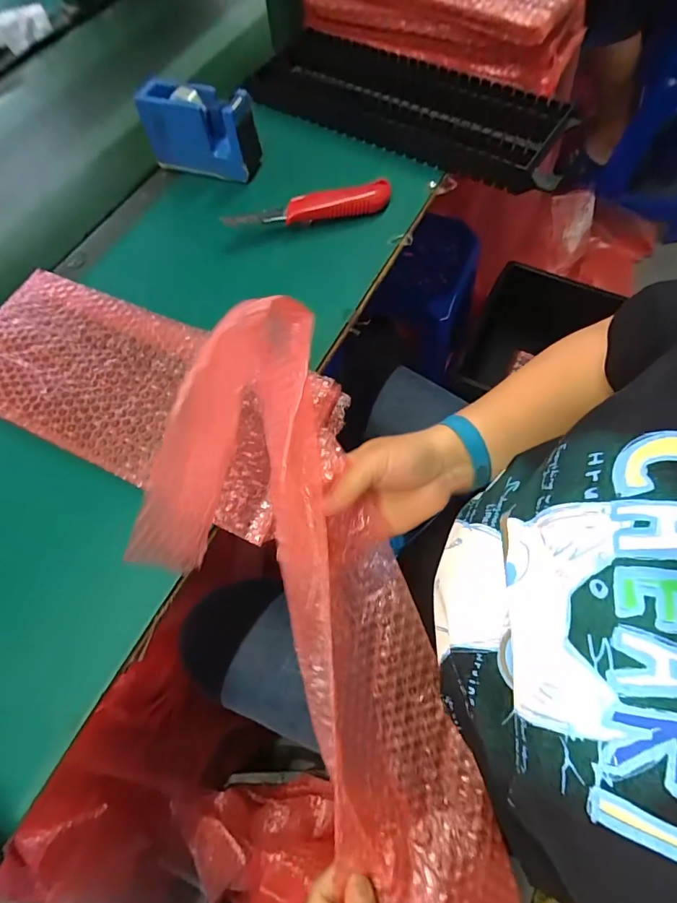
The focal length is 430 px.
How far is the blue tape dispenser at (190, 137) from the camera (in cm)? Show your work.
Edge pixels: (144, 131), (257, 131)
Physical size across the line of sight ≈ 13.6 cm
Size in pixels = 257 - 144 = 113 px
Distance = focal length · physical size / size in pixels = 430 · 13.6 / 113 = 51.8 cm
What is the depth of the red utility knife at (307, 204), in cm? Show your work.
Edge pixels: (224, 223), (391, 192)
Physical size across the line of sight ≈ 19.4 cm
Size in pixels = √((391 - 224)² + (223 - 192)²) = 170 px
Distance = focal length · physical size / size in pixels = 430 · 19.4 / 170 = 49.1 cm
